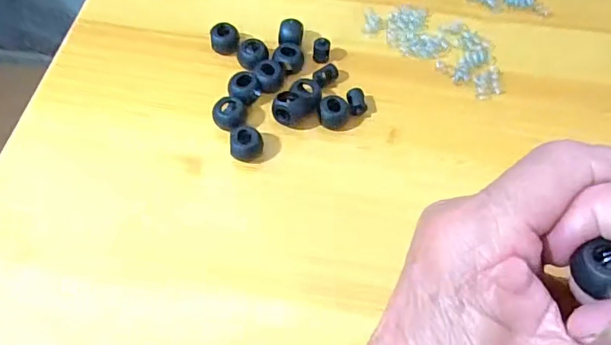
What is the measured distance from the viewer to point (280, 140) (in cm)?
25.6

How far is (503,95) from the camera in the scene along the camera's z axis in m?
0.275

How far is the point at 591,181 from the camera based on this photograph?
5.10 inches

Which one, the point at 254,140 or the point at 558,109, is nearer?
the point at 254,140

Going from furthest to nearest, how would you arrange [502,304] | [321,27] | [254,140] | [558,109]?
[321,27]
[558,109]
[254,140]
[502,304]

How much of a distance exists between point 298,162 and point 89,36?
0.147 meters

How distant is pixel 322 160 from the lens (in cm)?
25.2

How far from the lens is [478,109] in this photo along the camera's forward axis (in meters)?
0.269

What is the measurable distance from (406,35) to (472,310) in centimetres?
21.0

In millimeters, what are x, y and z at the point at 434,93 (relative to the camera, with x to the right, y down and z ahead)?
(72, -44, 276)

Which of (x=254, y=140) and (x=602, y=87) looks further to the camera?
(x=602, y=87)

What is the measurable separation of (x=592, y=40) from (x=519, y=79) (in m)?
0.063

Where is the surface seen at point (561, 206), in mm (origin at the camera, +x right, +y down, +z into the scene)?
(66, 9, 127)

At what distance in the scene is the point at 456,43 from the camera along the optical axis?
29.2cm

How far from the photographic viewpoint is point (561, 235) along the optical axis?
129mm

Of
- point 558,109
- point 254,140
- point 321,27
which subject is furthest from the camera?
point 321,27

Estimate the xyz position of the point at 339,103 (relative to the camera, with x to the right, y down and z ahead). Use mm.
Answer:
(18, -36, 255)

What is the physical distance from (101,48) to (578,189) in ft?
0.839

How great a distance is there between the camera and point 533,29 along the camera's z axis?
30.5 cm

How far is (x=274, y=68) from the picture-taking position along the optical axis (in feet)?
0.877

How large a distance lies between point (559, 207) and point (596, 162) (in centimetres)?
1.6

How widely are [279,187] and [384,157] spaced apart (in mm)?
57

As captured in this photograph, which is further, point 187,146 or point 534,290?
point 187,146
